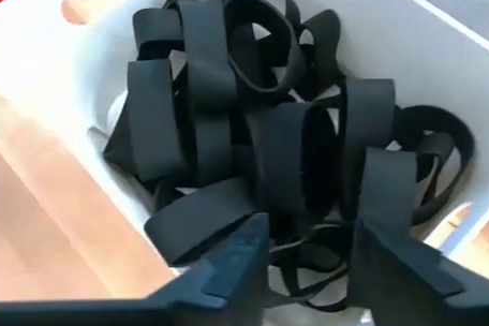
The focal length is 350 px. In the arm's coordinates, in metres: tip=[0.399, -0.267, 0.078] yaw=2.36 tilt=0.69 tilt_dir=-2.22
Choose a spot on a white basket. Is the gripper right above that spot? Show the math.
White basket: at (49, 61)
Spot straight below the gripper: (319, 239)
Error right in the image ~ -0.128 m
Error up in the image ~ 0.085 m
Image right, in the arm's axes = (cos(yaw), sin(yaw)) = (cos(2.36), sin(2.36)) = (-0.710, 0.704)
Image up, in the arm's axes = (-sin(yaw), cos(yaw)) = (-0.704, -0.710)
Move = error right * image right + error up * image up = -0.128 * (-0.710, 0.704) + 0.085 * (-0.704, -0.710) = (0.031, -0.150) m
Target = tip + move = (0.399, -0.267) + (0.031, -0.150) = (0.430, -0.417) m
Length of the move = sqrt(0.031**2 + (-0.150)**2) = 0.153 m
Lined up (within 0.02 m)? 0.153 >= 0.02, so no
